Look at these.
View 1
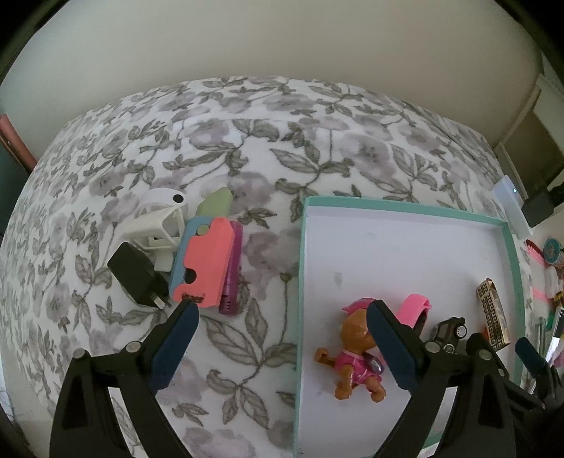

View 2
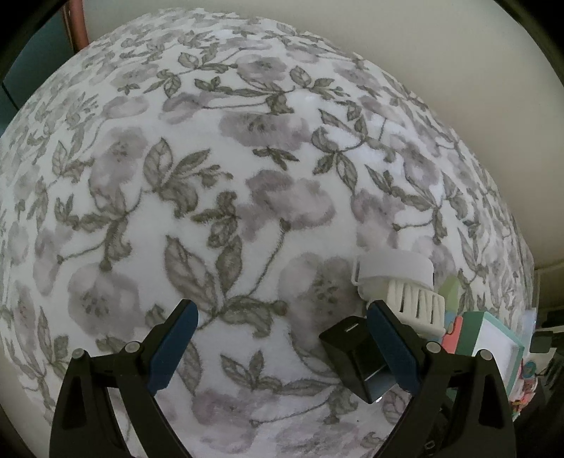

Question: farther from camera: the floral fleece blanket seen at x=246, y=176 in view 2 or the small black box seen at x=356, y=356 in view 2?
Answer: The floral fleece blanket

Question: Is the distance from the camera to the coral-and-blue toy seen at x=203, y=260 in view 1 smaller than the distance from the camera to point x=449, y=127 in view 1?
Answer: Yes

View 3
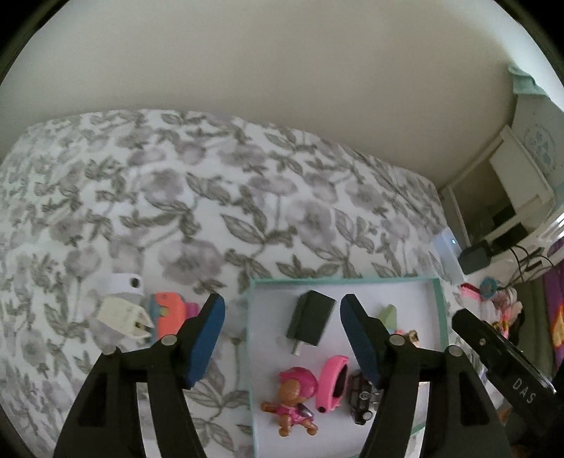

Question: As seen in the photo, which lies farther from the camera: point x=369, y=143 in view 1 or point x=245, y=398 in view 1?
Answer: Point x=369, y=143 in view 1

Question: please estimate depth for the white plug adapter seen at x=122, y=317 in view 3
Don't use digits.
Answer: Fourteen centimetres

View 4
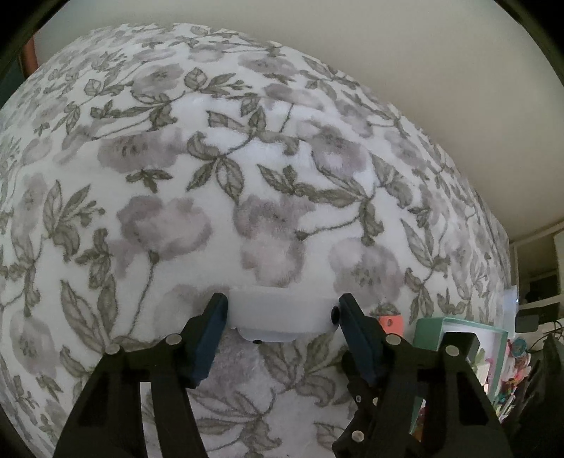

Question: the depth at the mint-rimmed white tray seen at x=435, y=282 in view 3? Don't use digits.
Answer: Twenty-seven centimetres

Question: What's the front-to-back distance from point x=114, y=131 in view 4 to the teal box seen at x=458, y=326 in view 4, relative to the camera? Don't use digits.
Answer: Four centimetres

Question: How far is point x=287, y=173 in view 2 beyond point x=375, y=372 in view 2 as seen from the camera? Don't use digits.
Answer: Six centimetres

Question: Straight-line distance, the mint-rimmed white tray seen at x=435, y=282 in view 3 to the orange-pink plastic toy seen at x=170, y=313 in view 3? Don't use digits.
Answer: Thirty-six centimetres

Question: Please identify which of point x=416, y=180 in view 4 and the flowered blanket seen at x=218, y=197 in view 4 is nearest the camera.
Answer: The flowered blanket seen at x=218, y=197 in view 4

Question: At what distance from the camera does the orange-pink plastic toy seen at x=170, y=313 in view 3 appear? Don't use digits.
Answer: Eighteen centimetres

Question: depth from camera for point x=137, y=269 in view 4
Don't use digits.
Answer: Eleven centimetres

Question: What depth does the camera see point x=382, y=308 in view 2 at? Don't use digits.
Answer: Nine centimetres

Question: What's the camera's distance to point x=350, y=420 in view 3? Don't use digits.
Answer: Eighteen centimetres

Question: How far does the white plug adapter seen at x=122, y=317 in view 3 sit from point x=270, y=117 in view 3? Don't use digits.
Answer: Forty centimetres

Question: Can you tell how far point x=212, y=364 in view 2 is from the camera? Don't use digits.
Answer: Twelve centimetres

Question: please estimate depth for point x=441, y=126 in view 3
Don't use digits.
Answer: Thirty-three centimetres

